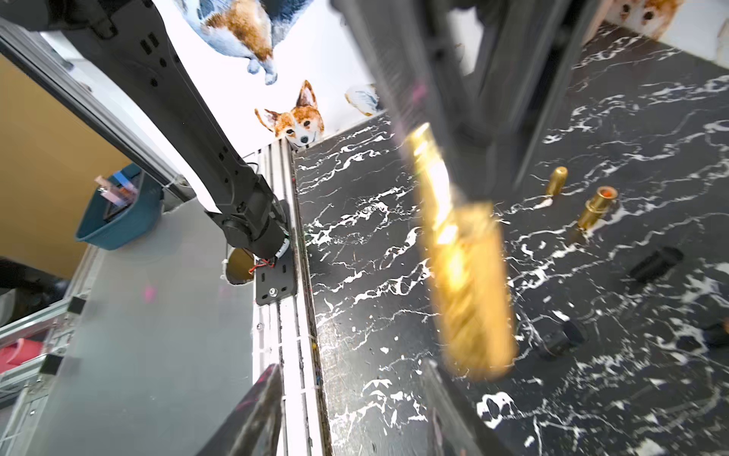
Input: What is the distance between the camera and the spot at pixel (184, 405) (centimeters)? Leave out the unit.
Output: 37.1
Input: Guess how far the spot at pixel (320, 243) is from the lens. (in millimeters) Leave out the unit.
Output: 452
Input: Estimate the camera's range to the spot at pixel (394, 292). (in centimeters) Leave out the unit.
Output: 36.4
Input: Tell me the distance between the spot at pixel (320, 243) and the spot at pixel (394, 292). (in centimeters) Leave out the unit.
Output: 15.8
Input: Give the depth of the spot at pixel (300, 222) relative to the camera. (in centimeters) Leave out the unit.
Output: 49.7
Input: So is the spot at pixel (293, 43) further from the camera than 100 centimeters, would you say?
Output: no
